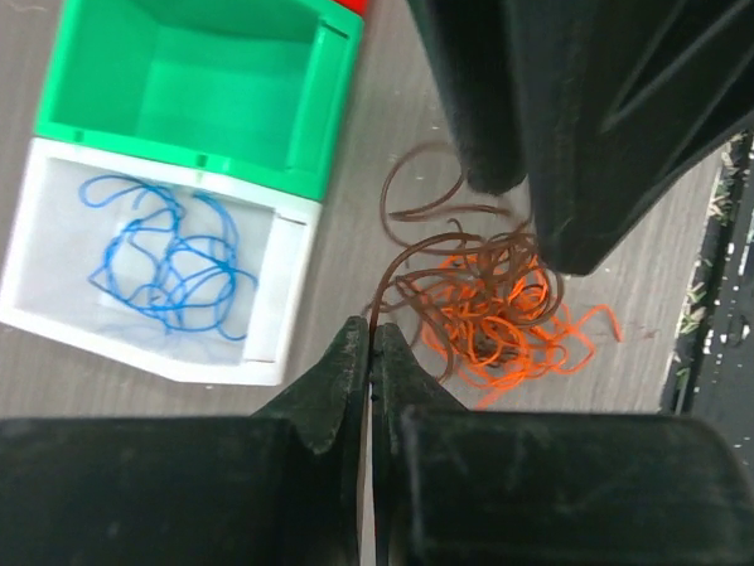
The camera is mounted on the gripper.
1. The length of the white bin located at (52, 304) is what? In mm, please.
187 millimetres
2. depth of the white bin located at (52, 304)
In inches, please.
14.2 inches
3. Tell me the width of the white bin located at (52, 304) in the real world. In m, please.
0.119 metres
